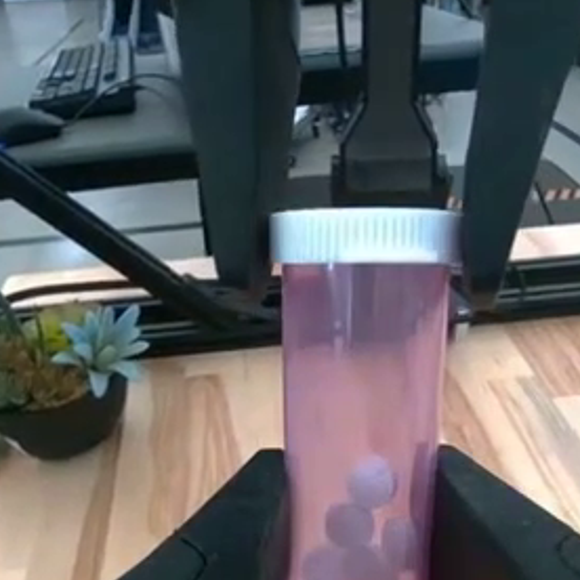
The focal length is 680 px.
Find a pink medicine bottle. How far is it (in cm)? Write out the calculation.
Pixel: (366, 454)
Opposite edges: (284, 440), (436, 440)
Size in the image = 436 - 284 = 152 px
Actual size ≈ 2.1 cm
Distance from the camera = focal length * actual size / size in the image = 680 * 2.1 / 152 = 9.4 cm
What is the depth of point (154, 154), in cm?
88.1
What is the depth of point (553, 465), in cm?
43.6
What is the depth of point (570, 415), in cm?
47.6
